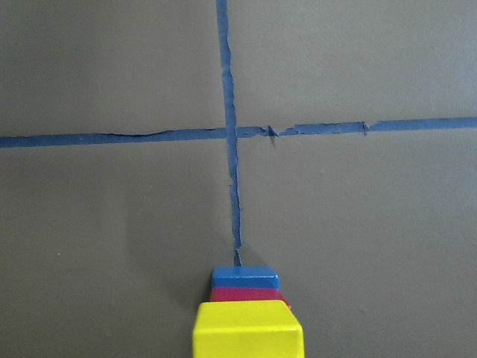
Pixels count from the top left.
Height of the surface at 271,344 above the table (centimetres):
13.4
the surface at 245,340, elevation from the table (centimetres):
13.4
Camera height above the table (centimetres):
31.2
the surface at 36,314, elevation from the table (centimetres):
0.0
